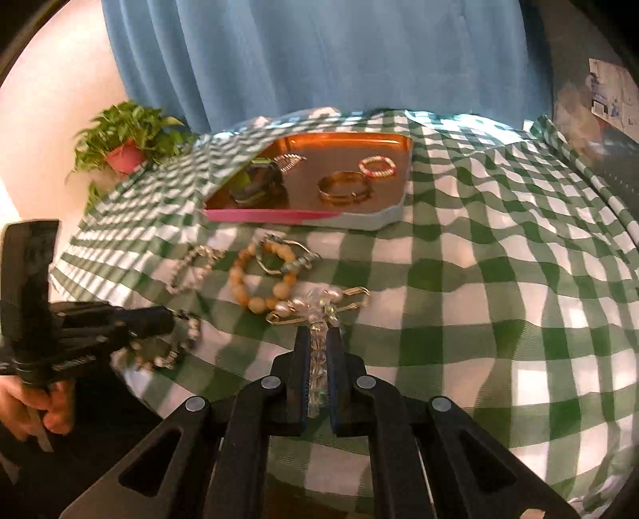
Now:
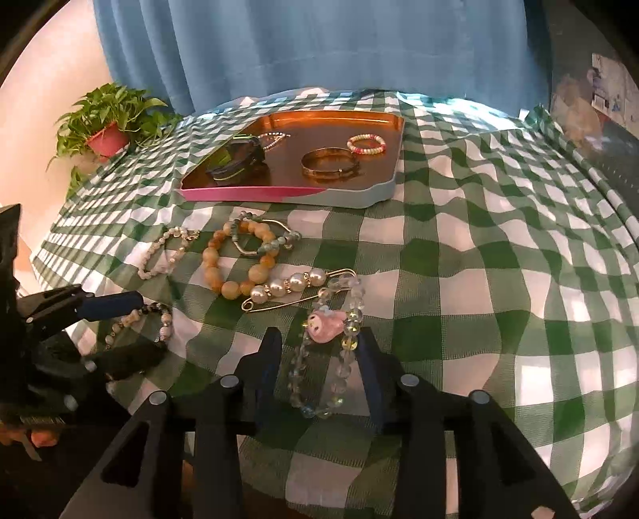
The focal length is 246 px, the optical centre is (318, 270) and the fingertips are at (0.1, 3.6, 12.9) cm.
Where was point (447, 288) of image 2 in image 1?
[449, 302]
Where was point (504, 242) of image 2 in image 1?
[503, 257]
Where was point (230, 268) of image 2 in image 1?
[256, 285]
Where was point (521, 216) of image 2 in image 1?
[521, 231]
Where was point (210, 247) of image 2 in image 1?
[236, 266]
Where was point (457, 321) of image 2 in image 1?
[457, 331]
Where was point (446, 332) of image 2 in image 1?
[447, 340]
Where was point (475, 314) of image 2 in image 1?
[473, 324]
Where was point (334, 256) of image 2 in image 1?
[350, 275]
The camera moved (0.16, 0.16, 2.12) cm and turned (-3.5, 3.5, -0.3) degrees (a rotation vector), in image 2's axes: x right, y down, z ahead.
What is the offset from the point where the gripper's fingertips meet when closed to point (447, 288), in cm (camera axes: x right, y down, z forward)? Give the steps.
Match in image 1: (449, 302)
Lens distortion: too large to triangulate
Estimated depth ≈ 13.1 cm
Right of the camera ≈ 7.7 cm
Down from the camera ≈ 1.0 cm
From the fingertips = (right, down, depth) − fingertips = (7.7, 1.0, 13.1) − (0.1, 3.6, 12.9) = (7.6, -2.6, 0.2) cm
Would closing now pinch that exact spot? no
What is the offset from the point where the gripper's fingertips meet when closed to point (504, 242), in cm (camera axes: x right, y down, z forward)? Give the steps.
Match in image 1: (503, 257)
Lens distortion: significant, but it mostly cancels in the depth
With the camera's turn undone = (503, 257) rotated by (3.5, -3.5, 0.3) degrees = (481, 244)
Shift in x = 481 − 504 = -23 px
Pixels from centre = 481 − 318 = 163 px
Depth = (focal length × move right − pixels from centre × move ahead) / shift = (246 × 0.16 − 163 × 2.12) / (-23) = (39.36 − 345.56) / (-23) = -306.2 / (-23) = 13.3 cm
Right of the camera ≈ 12.9 cm
Down from the camera ≈ -2.0 cm
From the fingertips = (right, down, depth) − fingertips = (12.9, -2.0, 13.3) − (0.1, 3.6, 12.9) = (12.8, -5.6, 0.4) cm
Would closing now pinch that exact spot? no
